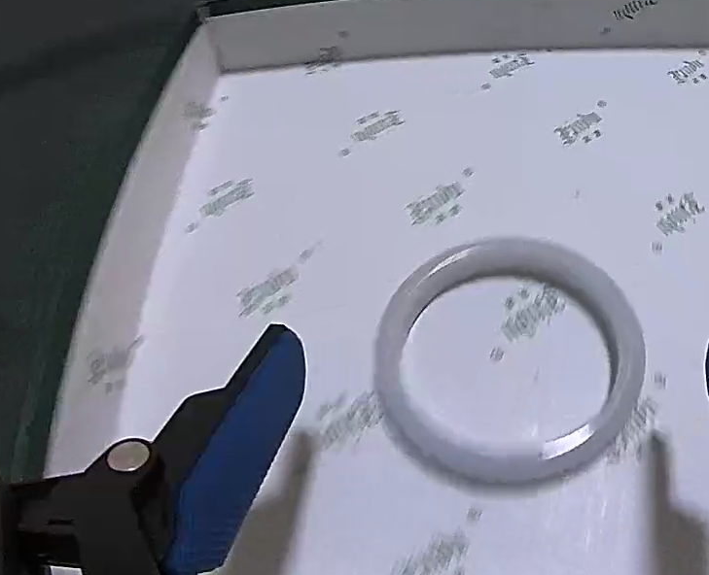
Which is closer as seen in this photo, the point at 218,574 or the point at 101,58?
the point at 218,574

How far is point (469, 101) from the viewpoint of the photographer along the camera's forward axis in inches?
8.14

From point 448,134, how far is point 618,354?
98 mm

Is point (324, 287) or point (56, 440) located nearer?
point (56, 440)

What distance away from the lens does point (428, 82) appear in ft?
0.71

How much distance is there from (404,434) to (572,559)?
51 mm

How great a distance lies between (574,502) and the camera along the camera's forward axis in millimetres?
131

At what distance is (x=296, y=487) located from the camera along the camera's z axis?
5.78 inches

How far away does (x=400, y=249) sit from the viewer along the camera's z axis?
17.9 centimetres

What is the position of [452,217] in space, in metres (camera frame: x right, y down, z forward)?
(0.030, -0.022, 0.182)

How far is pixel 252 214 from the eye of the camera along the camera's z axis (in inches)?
7.76

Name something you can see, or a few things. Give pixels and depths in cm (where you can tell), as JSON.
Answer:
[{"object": "white printed tray", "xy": [556, 22], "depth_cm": 20.6}, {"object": "pale jade bangle", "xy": [513, 359]}]

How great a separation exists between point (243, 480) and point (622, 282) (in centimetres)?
11.8

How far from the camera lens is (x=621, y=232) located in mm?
167

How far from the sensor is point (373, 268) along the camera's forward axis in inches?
6.98

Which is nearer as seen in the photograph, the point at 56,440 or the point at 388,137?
the point at 56,440

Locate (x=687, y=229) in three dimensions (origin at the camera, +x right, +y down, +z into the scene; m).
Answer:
(0.100, -0.015, 0.162)

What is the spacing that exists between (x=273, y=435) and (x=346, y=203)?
9.9cm
